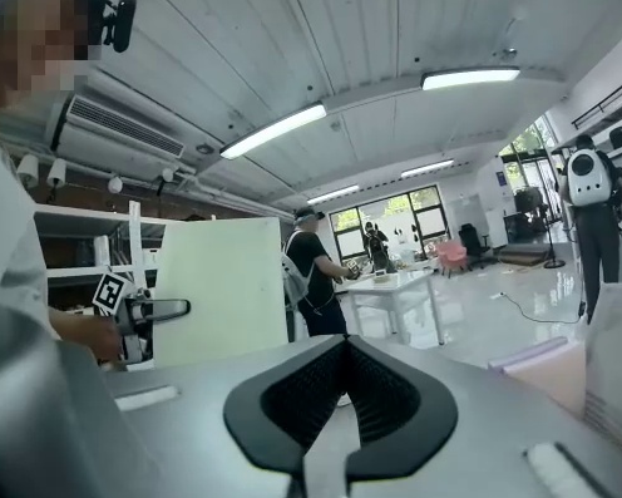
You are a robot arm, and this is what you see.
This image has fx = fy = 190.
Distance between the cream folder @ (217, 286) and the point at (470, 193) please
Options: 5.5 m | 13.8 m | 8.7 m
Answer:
5.5 m
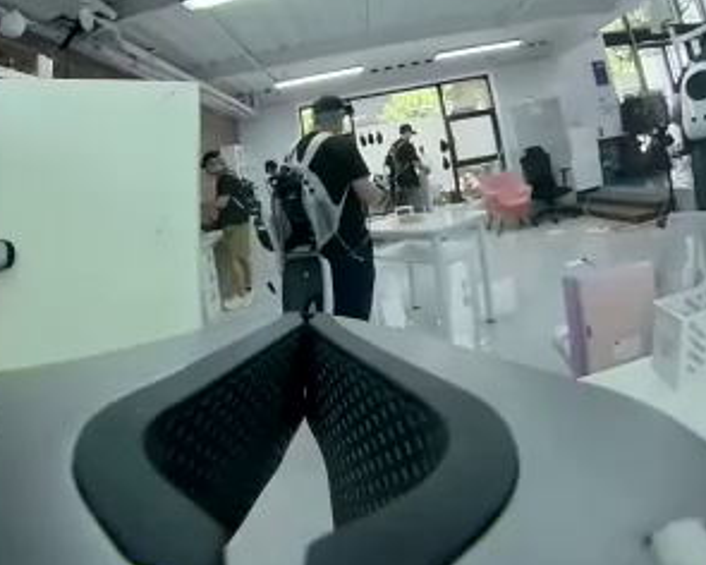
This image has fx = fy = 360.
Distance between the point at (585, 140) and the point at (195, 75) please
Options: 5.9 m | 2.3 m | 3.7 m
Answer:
5.9 m
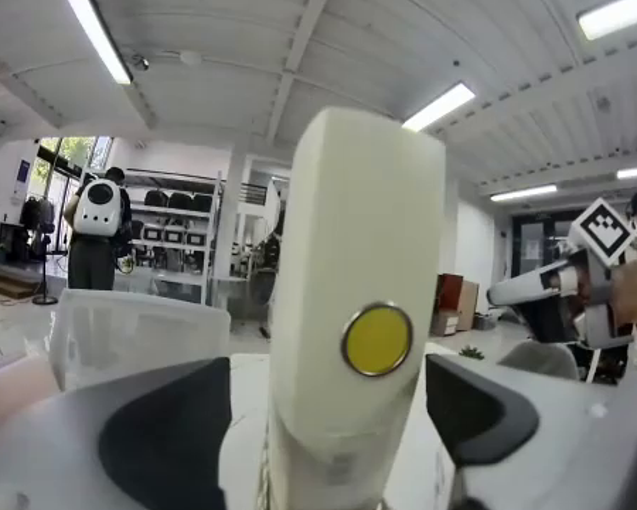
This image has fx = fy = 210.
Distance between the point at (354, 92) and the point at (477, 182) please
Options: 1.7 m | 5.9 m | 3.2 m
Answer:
3.2 m
